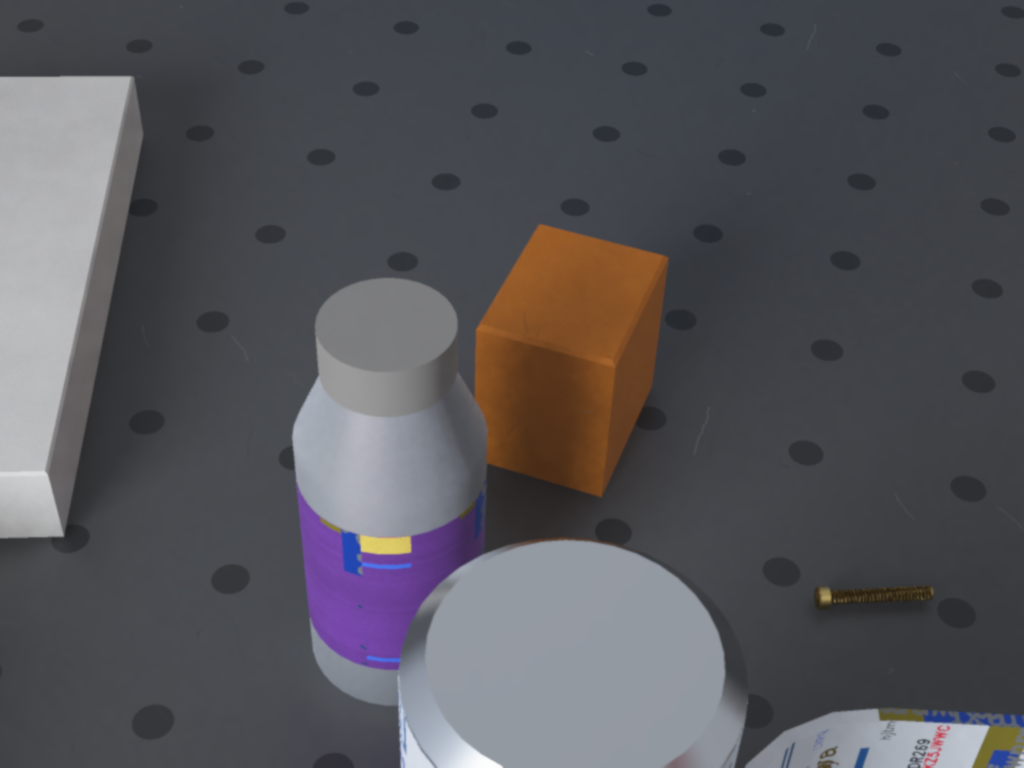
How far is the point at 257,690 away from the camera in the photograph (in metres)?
0.383

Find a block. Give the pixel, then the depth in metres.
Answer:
(569,357), 0.402 metres

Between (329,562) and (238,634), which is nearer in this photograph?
(329,562)

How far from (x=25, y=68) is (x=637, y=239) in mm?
248

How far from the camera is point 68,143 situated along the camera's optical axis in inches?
19.92

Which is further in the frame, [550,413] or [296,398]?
[296,398]

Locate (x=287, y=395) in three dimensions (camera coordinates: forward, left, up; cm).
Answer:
(46.0, 6.7, -0.3)

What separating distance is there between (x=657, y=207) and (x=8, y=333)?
222mm

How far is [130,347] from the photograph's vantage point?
473 millimetres

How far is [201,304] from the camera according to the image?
489 mm

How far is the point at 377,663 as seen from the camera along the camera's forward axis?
0.370m

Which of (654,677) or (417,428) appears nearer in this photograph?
(654,677)

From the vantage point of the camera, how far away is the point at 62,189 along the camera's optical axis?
19.20 inches

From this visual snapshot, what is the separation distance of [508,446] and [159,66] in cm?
24.9

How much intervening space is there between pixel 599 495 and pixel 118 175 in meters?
0.198

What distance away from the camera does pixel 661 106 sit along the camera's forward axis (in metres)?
0.579

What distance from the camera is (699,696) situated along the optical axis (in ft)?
0.739

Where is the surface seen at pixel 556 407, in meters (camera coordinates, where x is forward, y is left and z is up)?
(0.415, -0.012, -0.006)

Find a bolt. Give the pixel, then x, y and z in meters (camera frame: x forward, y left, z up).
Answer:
(869, 595), at (0.406, -0.095, -0.056)
